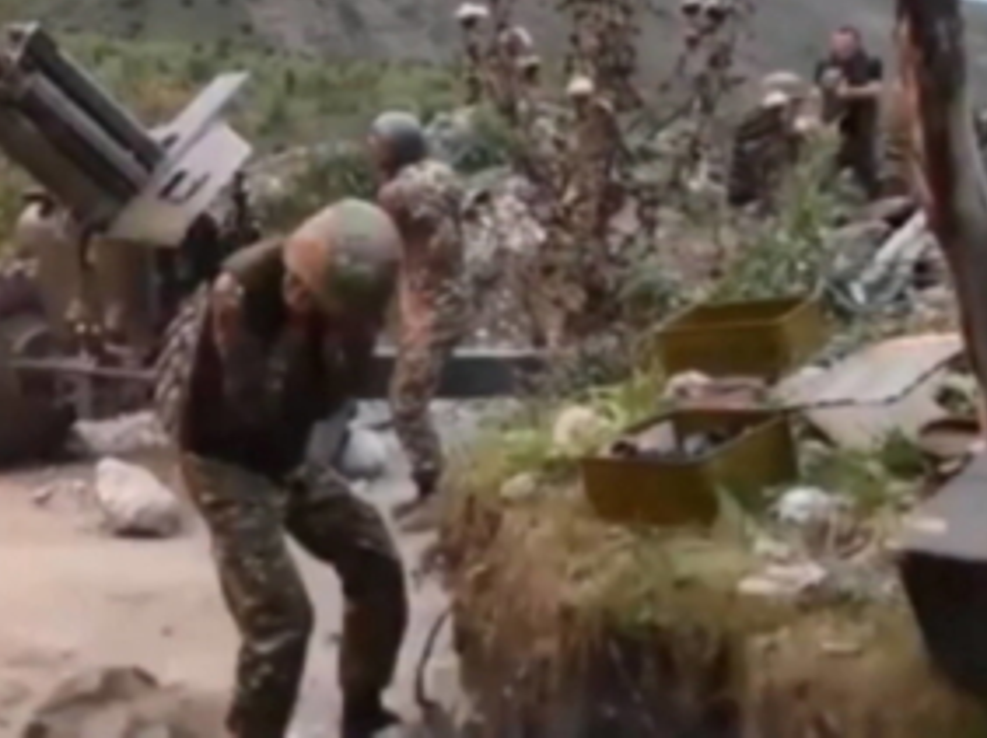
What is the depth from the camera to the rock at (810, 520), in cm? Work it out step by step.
Edge pixels: (773, 511), (846, 511)
True span across the line of sight ≈ 16.1 cm
Span in pixels = 846 - 773 = 73 px
Focal length ≈ 3120 px
Distance from the camera = focal length * true span / span in pixels = 3120 * 16.1 / 73 = 688.1 cm
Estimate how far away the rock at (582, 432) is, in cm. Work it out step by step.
Edge pixels: (551, 428), (622, 428)
True span across the line of sight ≈ 18.2 cm
Span in pixels = 622 - 551 = 71 px
Distance from the camera = focal length * true span / span in pixels = 3120 * 18.2 / 71 = 799.8 cm
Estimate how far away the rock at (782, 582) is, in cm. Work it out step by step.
Edge pixels: (736, 586), (828, 575)
True span across the line of sight ≈ 19.3 cm
Span in pixels = sqrt((828 - 736)^2 + (586 - 575)^2) = 93 px
Distance from the camera = focal length * true span / span in pixels = 3120 * 19.3 / 93 = 647.5 cm
